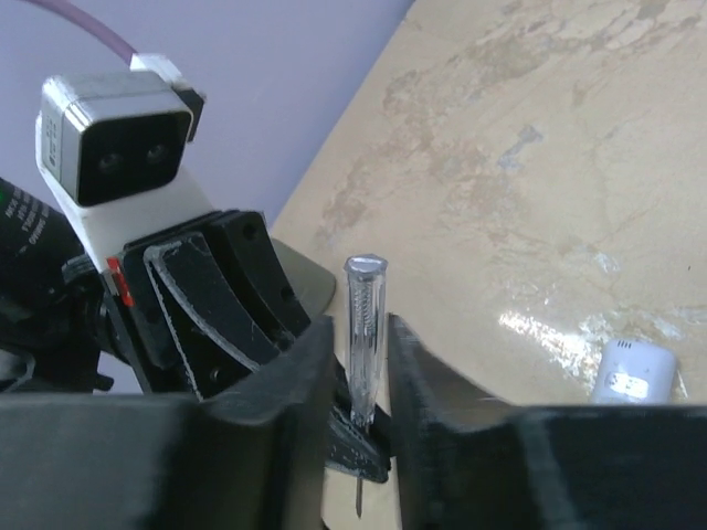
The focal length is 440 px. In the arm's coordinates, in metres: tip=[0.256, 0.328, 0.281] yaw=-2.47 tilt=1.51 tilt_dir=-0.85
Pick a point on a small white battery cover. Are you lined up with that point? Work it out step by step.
Small white battery cover: at (636, 370)
Spot straight below the gripper: (579, 456)
Gap right in the picture ≈ 0.057 m
Gap up in the picture ≈ 0.044 m
Picture right, in the arm's axes = (cos(yaw), sin(yaw)) = (cos(-2.47), sin(-2.47)) = (-0.783, -0.622)
Picture up, in the arm's axes = (-sin(yaw), cos(yaw)) = (0.622, -0.783)
Move = gap right * picture right + gap up * picture up = 0.057 * (-0.783, -0.622) + 0.044 * (0.622, -0.783) = (-0.017, -0.070) m
New position = tip + move = (0.256, 0.328) + (-0.017, -0.070) = (0.239, 0.258) m
Distance to move = sqrt((-0.017)^2 + (-0.070)^2) = 0.072 m
Lined up (within 0.02 m)? 0.072 >= 0.02, so no
